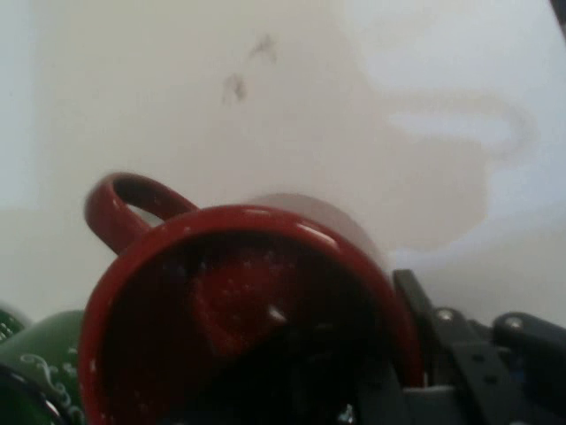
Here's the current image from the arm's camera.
Prompt: the depth at point [359, 193]?
Response: Maybe 0.226 m.

Prompt: Tell me the distance from the viewpoint to point [369, 110].
Response: 0.222 m.

Prompt: Tell me how far into the scene point [367, 50] sits, measured from the camera.
Response: Roughly 0.220 m.

Prompt: please estimate depth for point [506, 270]
Response: 0.220 m, roughly.

Prompt: what is distance of point [62, 104] to the camera
Response: Its depth is about 0.247 m.

Prompt: Say the depth of point [38, 38].
Response: Roughly 0.245 m.

